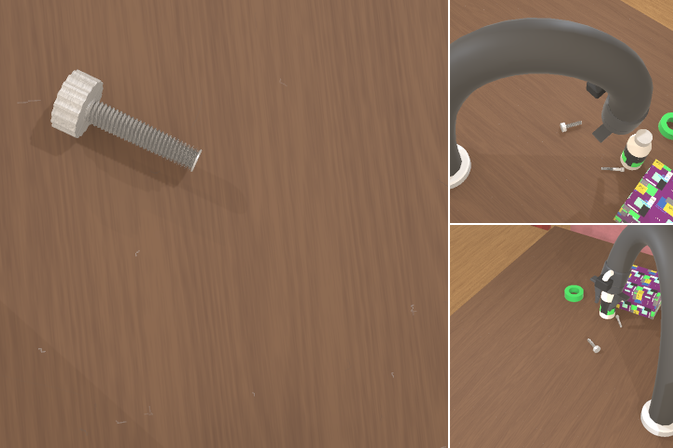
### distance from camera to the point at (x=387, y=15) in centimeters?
About 18.1 centimetres.

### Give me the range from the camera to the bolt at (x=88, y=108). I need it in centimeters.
About 15.4 centimetres.

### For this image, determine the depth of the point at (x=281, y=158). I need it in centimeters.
About 17.4 centimetres.

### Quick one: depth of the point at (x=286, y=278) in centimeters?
About 17.2 centimetres.

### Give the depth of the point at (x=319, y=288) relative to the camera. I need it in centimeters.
About 17.3 centimetres.

